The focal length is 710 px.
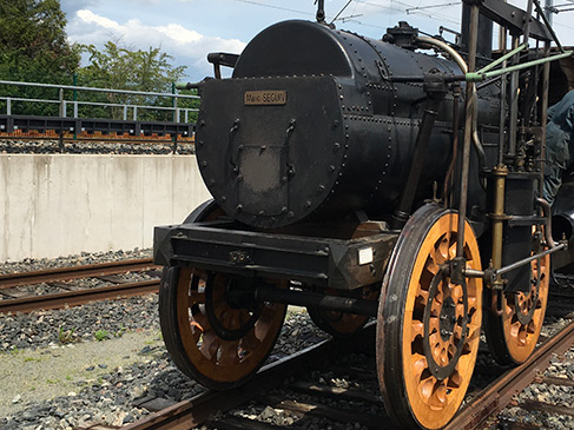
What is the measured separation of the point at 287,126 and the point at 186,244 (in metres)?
1.02

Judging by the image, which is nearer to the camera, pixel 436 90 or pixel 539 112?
pixel 436 90

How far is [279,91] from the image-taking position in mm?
4450

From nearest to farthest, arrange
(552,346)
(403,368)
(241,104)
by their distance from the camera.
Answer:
(403,368) < (241,104) < (552,346)

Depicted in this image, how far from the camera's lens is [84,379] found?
19.3 feet

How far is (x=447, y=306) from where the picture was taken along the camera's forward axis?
4.48m

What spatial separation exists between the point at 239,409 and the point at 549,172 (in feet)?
12.3

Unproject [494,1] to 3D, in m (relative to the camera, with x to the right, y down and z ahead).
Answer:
(1.45, -1.49, 4.88)

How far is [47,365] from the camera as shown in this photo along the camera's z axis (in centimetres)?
632

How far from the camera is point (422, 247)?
4.12 metres

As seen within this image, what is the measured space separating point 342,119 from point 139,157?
8643 millimetres

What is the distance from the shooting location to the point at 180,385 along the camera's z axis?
549 centimetres

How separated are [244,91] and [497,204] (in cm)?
200

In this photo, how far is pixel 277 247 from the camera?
4.23 meters

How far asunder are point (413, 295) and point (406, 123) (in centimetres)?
131

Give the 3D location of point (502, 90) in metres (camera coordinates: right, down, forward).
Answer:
(1.64, -0.95, 5.32)

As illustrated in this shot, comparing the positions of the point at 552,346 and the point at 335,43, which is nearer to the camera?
the point at 335,43

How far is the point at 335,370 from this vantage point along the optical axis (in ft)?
19.0

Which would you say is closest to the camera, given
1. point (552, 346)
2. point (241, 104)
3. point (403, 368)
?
point (403, 368)

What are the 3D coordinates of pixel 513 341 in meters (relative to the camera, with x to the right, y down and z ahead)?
(1.80, 1.00, 5.64)

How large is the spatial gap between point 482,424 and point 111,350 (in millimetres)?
3578

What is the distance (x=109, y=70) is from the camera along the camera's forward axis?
44328mm

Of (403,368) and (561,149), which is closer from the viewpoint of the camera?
(403,368)
